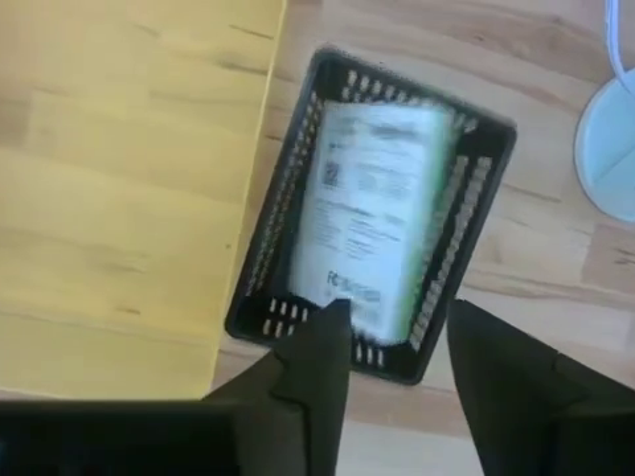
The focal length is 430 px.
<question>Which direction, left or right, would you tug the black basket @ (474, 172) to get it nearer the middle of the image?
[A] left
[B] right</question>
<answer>A</answer>
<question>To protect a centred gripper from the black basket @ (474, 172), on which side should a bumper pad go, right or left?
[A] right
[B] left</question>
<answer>A</answer>
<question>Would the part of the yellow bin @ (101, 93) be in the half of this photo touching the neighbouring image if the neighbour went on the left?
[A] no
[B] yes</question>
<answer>B</answer>
